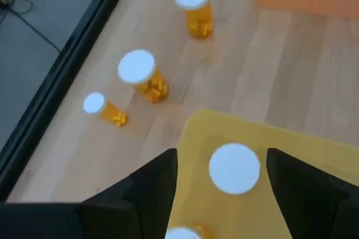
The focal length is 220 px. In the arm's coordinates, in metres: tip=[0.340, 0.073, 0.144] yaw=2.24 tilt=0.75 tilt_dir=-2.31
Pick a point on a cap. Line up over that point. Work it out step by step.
Cap: at (235, 168)
Where the gripper would land: (230, 179)
Offset right in the image: about 0.005 m
Offset up in the image: about 0.009 m
Image right, in the arm's axes = (cos(yaw), sin(yaw)) = (cos(2.24), sin(2.24)) = (-0.620, 0.784)
Image up, in the arm's axes = (-sin(yaw), cos(yaw)) = (-0.784, -0.620)
Move = offset right * image right + offset up * image up = 0.005 * (-0.620, 0.784) + 0.009 * (-0.784, -0.620) = (-0.010, -0.002) m
Target = tip + move = (0.340, 0.073) + (-0.010, -0.002) = (0.330, 0.071) m
Distance to move = sqrt((-0.010)^2 + (-0.002)^2) = 0.010 m
Lined up already (within 0.02 m)? 0.010 < 0.02, so yes
